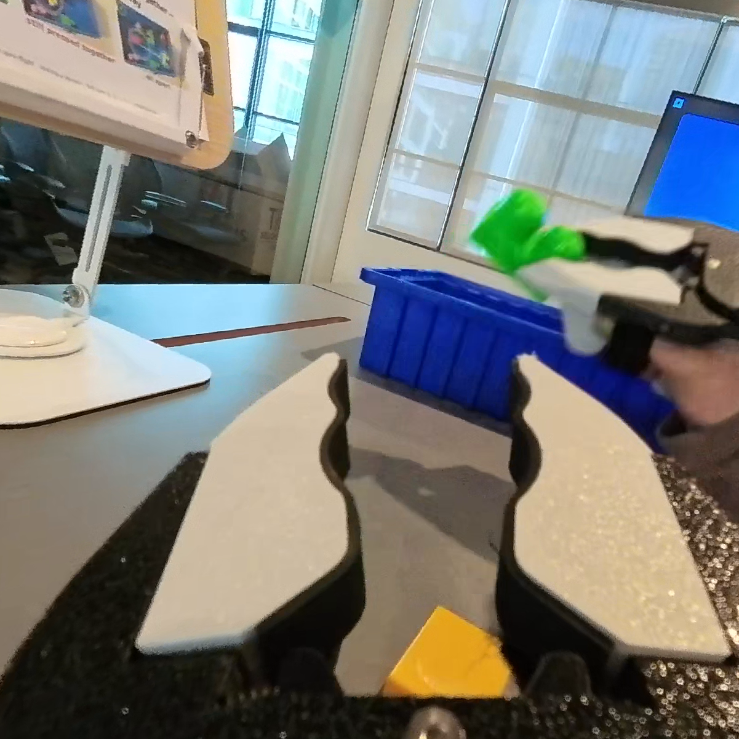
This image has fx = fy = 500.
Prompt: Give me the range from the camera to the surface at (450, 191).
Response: About 169.9 inches

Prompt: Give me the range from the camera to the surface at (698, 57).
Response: About 133.2 inches

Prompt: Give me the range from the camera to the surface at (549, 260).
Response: About 11.2 inches

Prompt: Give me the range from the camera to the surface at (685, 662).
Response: About 2.1 inches

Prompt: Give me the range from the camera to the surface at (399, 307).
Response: About 19.7 inches

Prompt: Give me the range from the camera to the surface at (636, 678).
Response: About 2.2 inches

